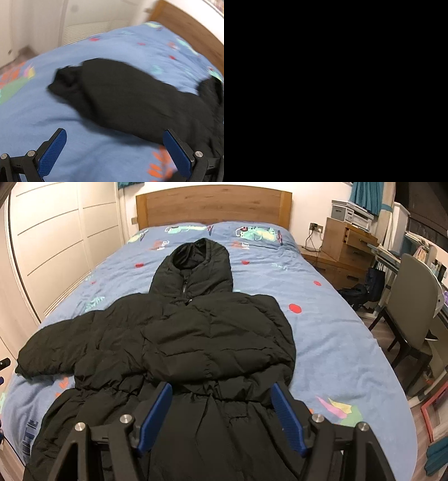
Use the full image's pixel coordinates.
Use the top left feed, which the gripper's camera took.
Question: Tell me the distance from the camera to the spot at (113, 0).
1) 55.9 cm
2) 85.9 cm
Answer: 2

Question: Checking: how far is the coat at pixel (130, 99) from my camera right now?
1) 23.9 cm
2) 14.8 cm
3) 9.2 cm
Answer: 1

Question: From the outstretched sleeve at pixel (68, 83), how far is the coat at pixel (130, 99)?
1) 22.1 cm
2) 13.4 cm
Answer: 2

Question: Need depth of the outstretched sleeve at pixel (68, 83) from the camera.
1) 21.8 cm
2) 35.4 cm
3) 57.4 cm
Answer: 1

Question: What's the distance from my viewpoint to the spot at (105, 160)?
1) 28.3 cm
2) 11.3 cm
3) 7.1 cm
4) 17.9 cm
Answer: 4

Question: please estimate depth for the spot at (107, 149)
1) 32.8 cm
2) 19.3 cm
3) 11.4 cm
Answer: 2

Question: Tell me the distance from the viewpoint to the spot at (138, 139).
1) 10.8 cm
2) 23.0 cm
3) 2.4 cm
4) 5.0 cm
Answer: 2

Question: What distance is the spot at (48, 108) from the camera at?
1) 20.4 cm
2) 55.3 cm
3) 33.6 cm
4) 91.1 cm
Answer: 1

